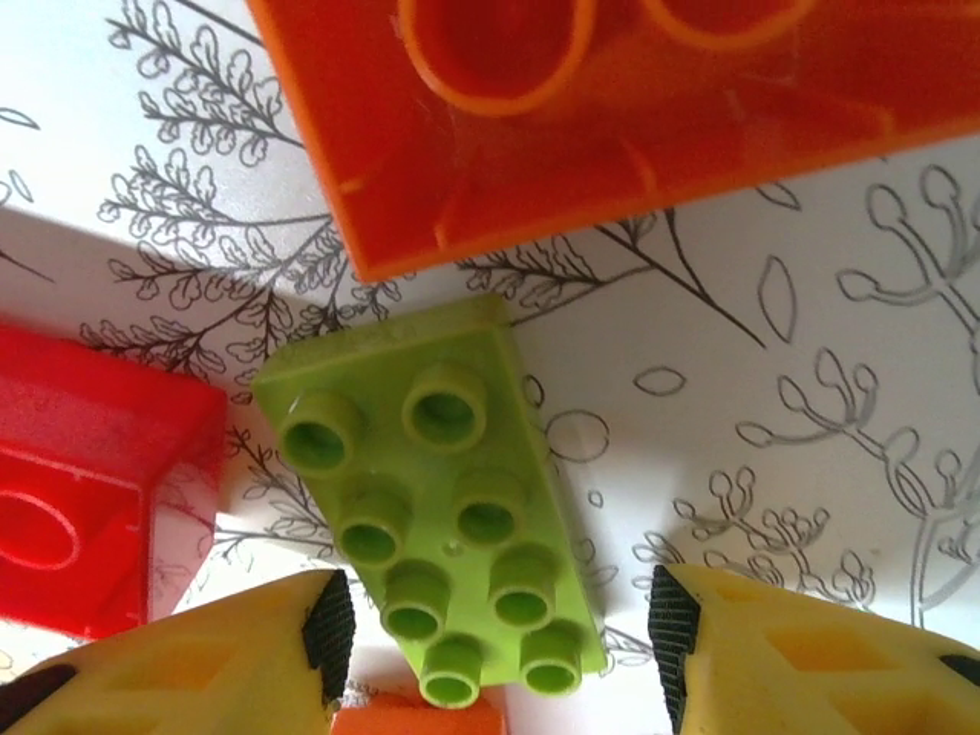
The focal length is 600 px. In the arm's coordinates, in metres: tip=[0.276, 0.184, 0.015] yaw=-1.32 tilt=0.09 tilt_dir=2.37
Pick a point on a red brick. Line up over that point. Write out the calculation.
Red brick: pixel (77, 490)
Spot straight below the gripper: (502, 594)
Gap right in the picture ≈ -0.048 m
Gap up in the picture ≈ 0.032 m
Picture right, in the arm's axes = (cos(yaw), sin(yaw)) = (cos(-1.32), sin(-1.32)) = (0.248, -0.969)
Picture up, in the arm's axes = (-sin(yaw), cos(yaw)) = (0.969, 0.248)
Move = gap right * picture right + gap up * picture up = -0.048 * (0.248, -0.969) + 0.032 * (0.969, 0.248) = (0.019, 0.054) m
New position = tip + move = (0.276, 0.184) + (0.019, 0.054) = (0.295, 0.238) m
Length of the move = sqrt(0.019^2 + 0.054^2) = 0.057 m
Lined up to begin with (within 0.02 m)? 0.057 >= 0.02, so no
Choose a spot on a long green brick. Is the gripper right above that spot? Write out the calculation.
Long green brick: pixel (437, 490)
Spot straight below the gripper: (502, 594)
Gap right in the picture ≈ -0.008 m
Gap up in the picture ≈ 0.026 m
Picture right, in the arm's axes = (cos(yaw), sin(yaw)) = (cos(-1.32), sin(-1.32)) = (0.248, -0.969)
Picture up, in the arm's axes = (-sin(yaw), cos(yaw)) = (0.969, 0.248)
Move = gap right * picture right + gap up * picture up = -0.008 * (0.248, -0.969) + 0.026 * (0.969, 0.248) = (0.023, 0.014) m
New position = tip + move = (0.276, 0.184) + (0.023, 0.014) = (0.299, 0.198) m
Length of the move = sqrt(0.023^2 + 0.014^2) = 0.027 m
Lined up (within 0.02 m)? 0.027 >= 0.02, so no
